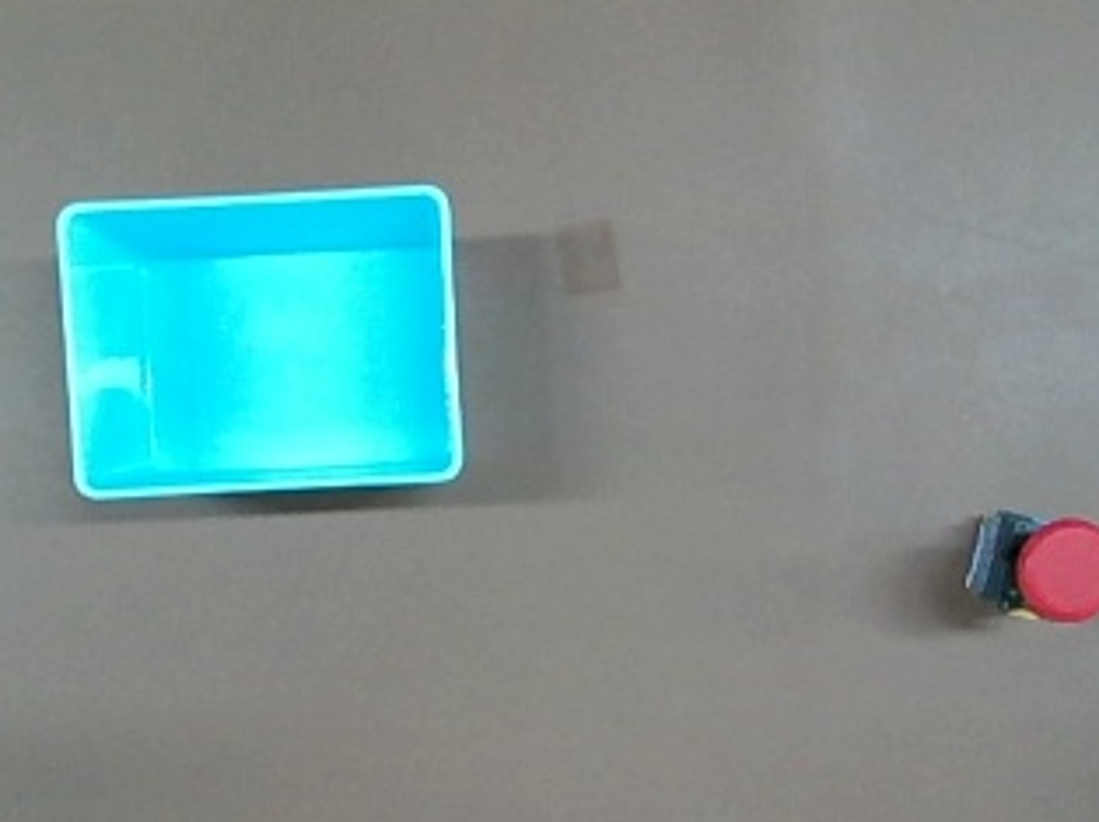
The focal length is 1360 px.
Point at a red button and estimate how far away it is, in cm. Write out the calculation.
Pixel: (1069, 561)
Edge pixels: (1069, 519), (1069, 620)
Size in pixels = 620 - 519 = 101 px
Actual size ~ 3.7 cm
Depth = focal length * actual size / size in pixels = 1360 * 3.7 / 101 = 49.8 cm
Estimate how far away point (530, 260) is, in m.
0.564
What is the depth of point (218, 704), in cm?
57.5
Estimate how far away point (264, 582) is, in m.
0.571
